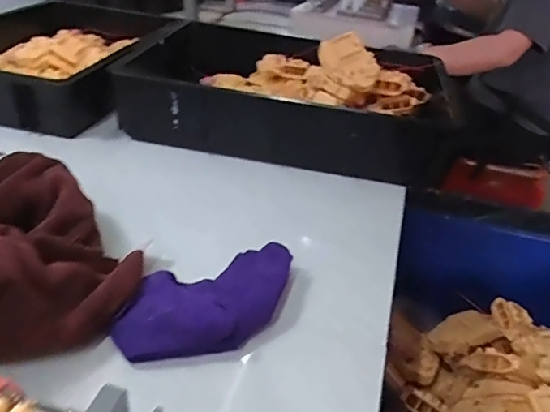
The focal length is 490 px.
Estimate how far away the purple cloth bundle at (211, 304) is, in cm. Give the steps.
Edges: (109, 333), (284, 288)
Actual span ≈ 16.7 cm
Apparent span = √((284 - 109)² + (333 - 288)²) = 181 px
Distance = focal length × actual span / apparent span = 490 × 16.7 / 181 = 45.2 cm
